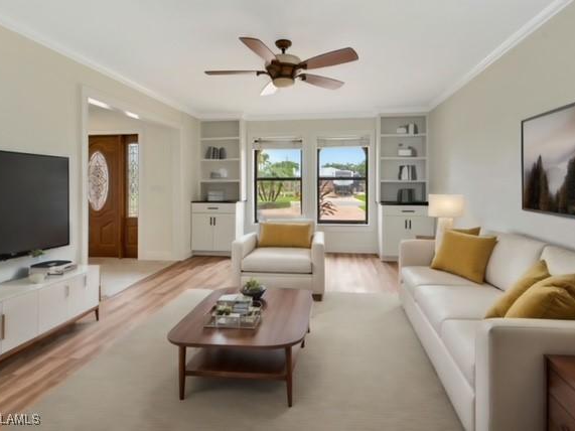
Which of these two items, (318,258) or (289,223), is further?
(289,223)

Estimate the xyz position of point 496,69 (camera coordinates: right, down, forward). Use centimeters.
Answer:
(208, -145, 349)

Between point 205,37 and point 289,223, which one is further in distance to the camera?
point 289,223

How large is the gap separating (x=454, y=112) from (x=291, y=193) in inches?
122

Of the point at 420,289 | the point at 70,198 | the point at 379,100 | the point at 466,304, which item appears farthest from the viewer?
the point at 379,100

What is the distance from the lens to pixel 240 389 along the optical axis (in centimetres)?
215

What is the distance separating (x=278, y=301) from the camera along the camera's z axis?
8.86ft

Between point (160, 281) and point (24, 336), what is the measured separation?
2189 mm

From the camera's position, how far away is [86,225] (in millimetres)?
3718

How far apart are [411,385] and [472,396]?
0.61 m

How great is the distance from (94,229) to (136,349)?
14.4ft

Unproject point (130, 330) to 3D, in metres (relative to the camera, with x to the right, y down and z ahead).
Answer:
(-1.35, 0.99, 3.07)

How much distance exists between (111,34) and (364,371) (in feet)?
11.2

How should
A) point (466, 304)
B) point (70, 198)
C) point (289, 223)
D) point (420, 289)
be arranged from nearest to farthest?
point (466, 304)
point (420, 289)
point (70, 198)
point (289, 223)

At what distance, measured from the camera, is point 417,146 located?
6.25 m

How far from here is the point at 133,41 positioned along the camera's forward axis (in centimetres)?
326

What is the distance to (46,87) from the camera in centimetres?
322

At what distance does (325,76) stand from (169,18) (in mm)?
1975

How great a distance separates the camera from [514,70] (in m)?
3.15

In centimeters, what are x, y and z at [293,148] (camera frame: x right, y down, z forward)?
(12, -126, 666)

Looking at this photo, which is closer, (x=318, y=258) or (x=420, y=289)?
(x=420, y=289)

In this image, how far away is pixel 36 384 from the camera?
2242 mm

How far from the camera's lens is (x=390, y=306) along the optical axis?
363 cm
